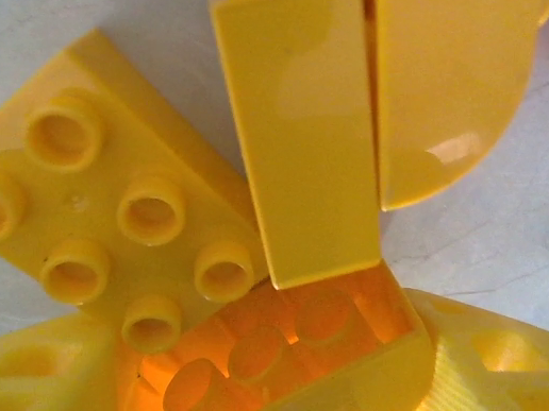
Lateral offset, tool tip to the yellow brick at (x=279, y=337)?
Right by 0.2 cm
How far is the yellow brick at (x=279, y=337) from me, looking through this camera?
6.7 cm
